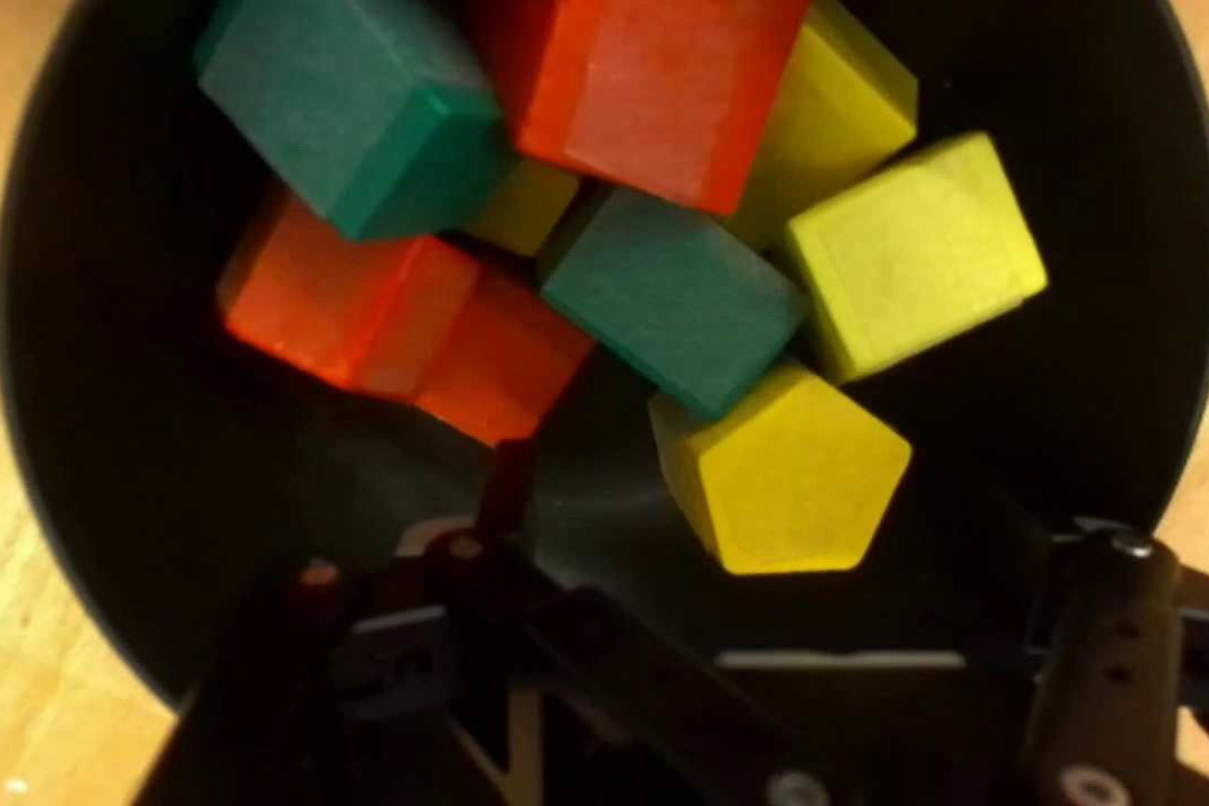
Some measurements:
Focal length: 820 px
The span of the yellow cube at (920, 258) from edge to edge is 0.03 meters.
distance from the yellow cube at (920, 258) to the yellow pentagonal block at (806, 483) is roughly 0.04 meters
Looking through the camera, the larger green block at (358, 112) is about 0.11 meters away.
